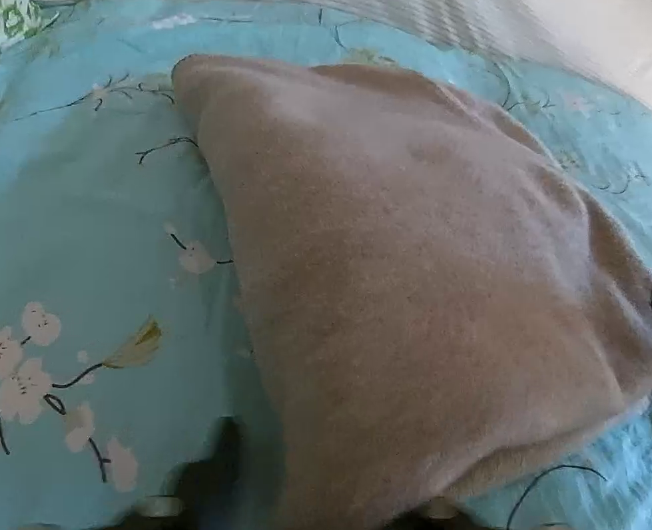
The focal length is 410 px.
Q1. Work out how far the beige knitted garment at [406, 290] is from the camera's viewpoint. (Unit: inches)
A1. 5

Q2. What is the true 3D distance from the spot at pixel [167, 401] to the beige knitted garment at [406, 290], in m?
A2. 0.09

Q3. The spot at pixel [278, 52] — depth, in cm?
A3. 37

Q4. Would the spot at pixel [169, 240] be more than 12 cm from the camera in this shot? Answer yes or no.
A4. Yes

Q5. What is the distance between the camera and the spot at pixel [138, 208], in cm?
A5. 20

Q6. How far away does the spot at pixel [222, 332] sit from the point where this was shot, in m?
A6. 0.16

